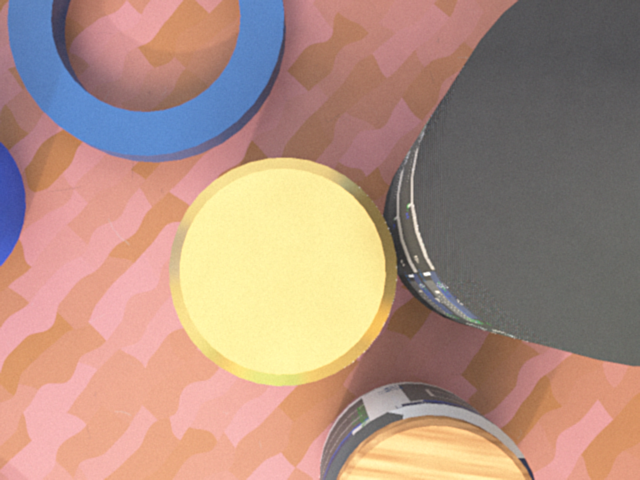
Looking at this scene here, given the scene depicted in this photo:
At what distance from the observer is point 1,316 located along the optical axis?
1.535ft

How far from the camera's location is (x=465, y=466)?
0.354 metres

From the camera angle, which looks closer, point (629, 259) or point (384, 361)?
point (629, 259)

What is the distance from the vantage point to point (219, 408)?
0.466 m

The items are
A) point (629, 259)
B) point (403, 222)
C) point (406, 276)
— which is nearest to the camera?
point (629, 259)

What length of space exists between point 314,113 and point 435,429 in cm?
16.7

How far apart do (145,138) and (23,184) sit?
62 mm

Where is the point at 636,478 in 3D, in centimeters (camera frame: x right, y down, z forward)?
(13.1, 9.9, 46.5)

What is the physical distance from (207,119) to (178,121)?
1.2 cm

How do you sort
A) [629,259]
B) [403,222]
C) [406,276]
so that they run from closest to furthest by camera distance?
1. [629,259]
2. [403,222]
3. [406,276]

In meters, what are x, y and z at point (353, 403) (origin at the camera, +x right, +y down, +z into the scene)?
(0.014, 0.067, 0.455)

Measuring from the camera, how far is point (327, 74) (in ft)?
1.549

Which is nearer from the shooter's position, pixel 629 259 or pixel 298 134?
pixel 629 259

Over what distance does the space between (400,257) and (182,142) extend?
0.103m

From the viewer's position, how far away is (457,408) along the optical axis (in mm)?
374

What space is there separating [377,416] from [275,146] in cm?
14.2

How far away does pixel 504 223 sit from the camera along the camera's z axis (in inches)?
8.75

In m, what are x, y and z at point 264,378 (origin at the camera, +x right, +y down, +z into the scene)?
(-0.018, 0.044, 0.359)

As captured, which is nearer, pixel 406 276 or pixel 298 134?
pixel 406 276

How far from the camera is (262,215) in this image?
35.9cm

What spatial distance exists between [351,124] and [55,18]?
0.129 metres

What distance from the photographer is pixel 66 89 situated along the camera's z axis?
1.469ft

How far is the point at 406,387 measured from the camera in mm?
437
